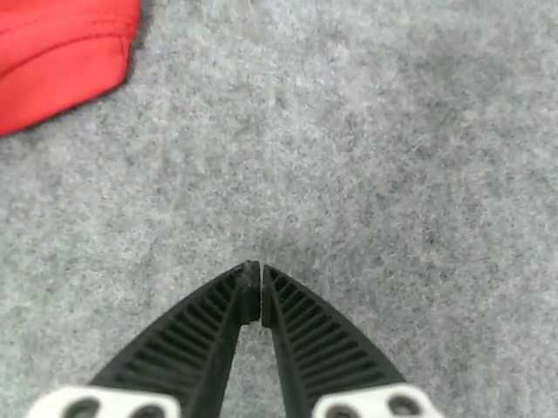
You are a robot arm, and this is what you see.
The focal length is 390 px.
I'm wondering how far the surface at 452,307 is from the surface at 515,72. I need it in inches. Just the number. 3.6
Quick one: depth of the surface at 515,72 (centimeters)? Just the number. 14.8
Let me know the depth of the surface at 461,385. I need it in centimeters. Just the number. 13.7
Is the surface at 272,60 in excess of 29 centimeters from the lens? no
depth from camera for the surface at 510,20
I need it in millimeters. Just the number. 150
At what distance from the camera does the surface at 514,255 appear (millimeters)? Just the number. 142
